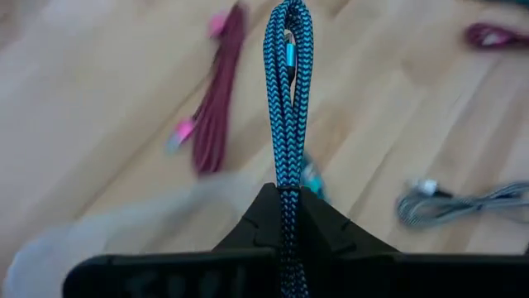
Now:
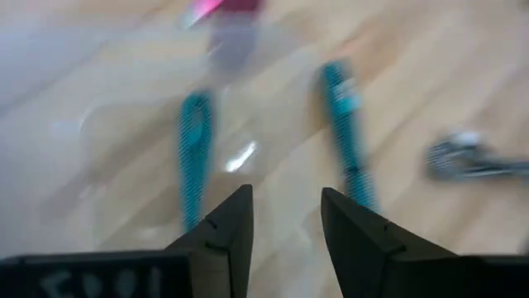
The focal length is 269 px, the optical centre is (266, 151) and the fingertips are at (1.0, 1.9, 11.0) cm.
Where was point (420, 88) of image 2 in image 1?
[377, 151]
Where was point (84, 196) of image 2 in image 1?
out of view
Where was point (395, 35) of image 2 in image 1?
[344, 114]
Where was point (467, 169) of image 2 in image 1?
[436, 213]
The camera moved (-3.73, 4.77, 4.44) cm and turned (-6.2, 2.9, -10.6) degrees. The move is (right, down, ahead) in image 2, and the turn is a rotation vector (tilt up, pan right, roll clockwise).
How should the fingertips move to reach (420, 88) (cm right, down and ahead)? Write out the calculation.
In image 1: (377, 151)
Lens distortion: small
Corrected for the turn = (377, 151) rotated by (6.2, -2.9, 10.6) degrees = (362, 141)
Parallax in x = 362 − 420 = -58 px
Pixels from centre = 362 − 266 = 96 px
Depth = (focal length × move right − pixels from centre × move ahead) ÷ parallax = (269 × (-3.73) − 96 × 4.44) ÷ (-58) = (-1003.37 − 426.24) ÷ (-58) = -1429.61 ÷ (-58) = 24.6 cm
Right of the camera ≈ 14.2 cm
Down from the camera ≈ -5.8 cm
Offset = (right, down, depth) − fingertips = (14.2, -5.8, 24.6) − (1.0, 1.9, 11.0) = (13.2, -7.7, 13.6) cm
Between the fingers? no
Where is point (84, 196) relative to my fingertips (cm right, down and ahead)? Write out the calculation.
In image 1: out of view, so can't triangulate
Depth by eye ≈ 17.1 cm
Right of the camera = (x − centre x) × depth ÷ focal length = (84 − 266) × 17.1 ÷ 269 = -11.6 cm
Down from the camera = (y − centre y) × depth ÷ focal length = (196 − 151) × 17.1 ÷ 269 = 2.9 cm
Offset = (right, down, depth) − fingertips = (-11.6, 2.9, 17.1) − (1.0, 1.9, 11.0) = (-12.6, 1.0, 6.1) cm
Between the fingers? no
